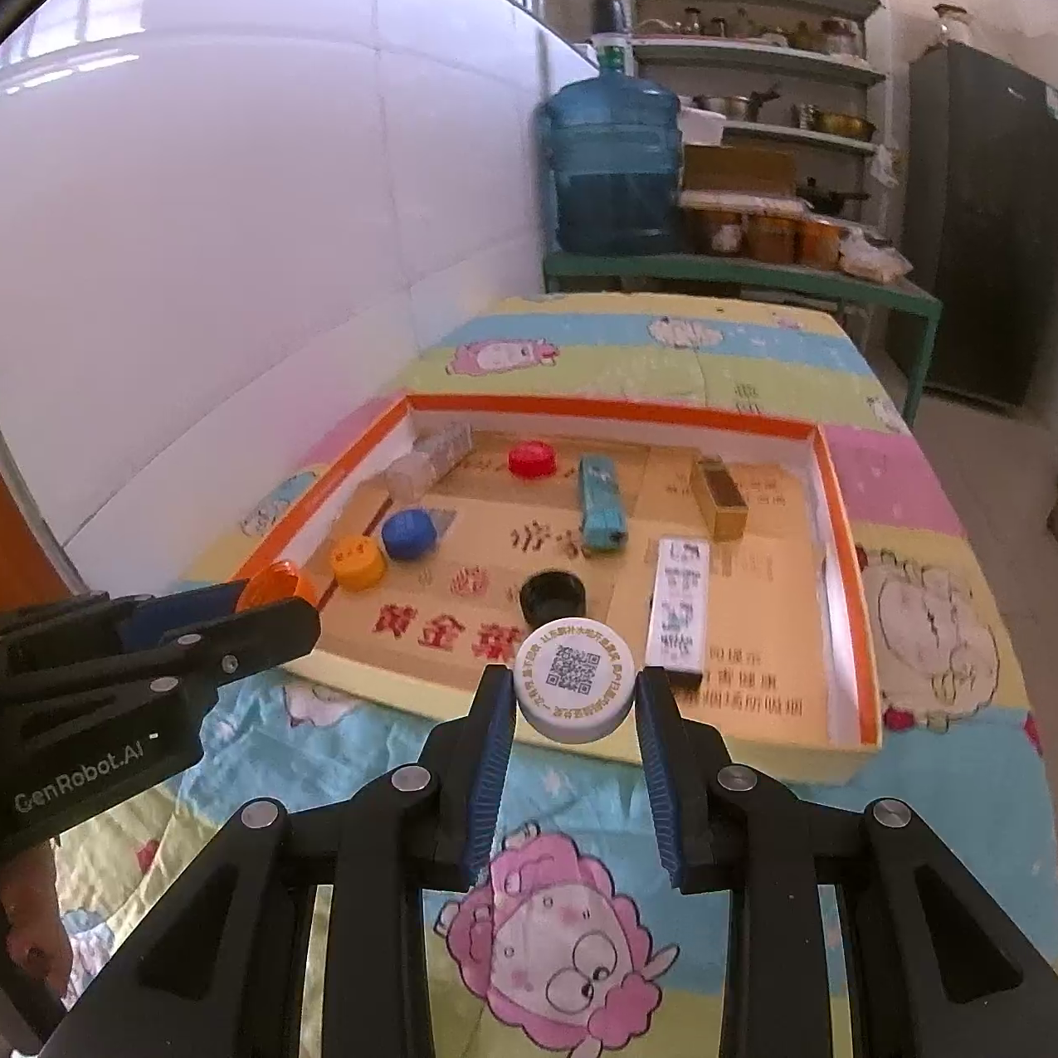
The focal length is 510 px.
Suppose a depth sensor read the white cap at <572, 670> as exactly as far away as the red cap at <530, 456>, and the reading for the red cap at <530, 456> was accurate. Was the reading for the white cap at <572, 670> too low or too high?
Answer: Too high.
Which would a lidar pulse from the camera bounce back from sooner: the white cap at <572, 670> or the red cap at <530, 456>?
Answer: The white cap.
